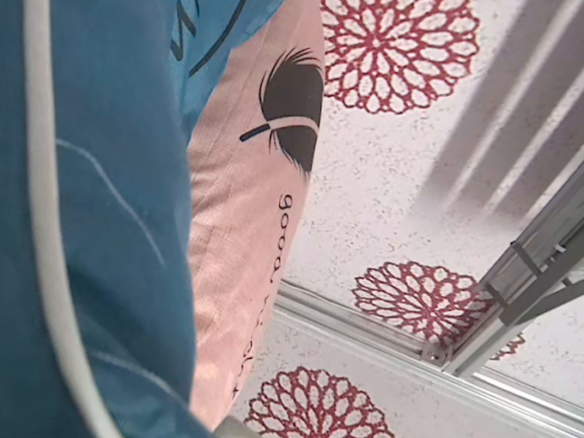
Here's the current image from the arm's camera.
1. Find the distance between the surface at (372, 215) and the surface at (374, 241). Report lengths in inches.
Approx. 2.1 in
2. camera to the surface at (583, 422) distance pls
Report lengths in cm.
Approx. 85.7 cm
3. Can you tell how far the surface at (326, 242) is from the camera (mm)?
Approx. 860 mm
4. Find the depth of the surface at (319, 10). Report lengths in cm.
Approx. 54.0 cm
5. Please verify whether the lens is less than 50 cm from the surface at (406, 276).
Nope
